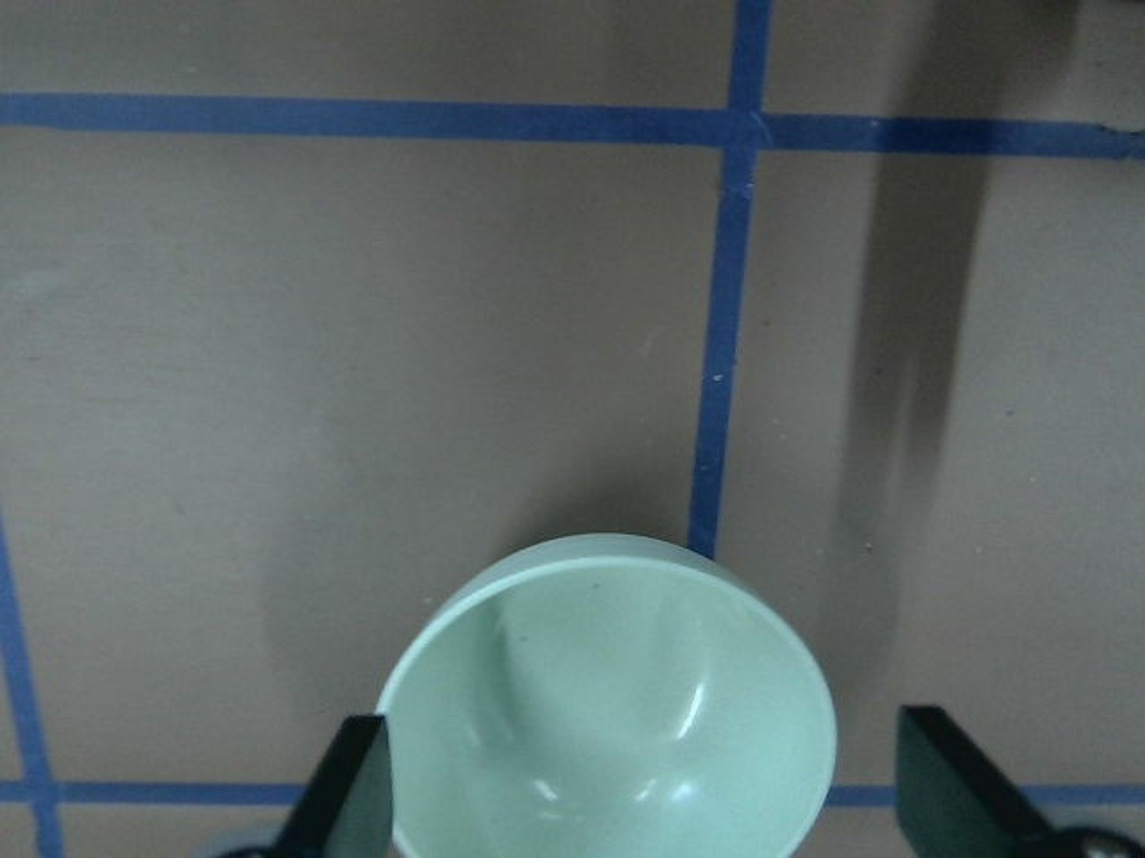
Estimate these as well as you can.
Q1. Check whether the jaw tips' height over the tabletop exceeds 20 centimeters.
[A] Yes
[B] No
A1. B

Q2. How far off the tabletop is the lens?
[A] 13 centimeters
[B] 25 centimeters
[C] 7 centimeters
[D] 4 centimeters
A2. B

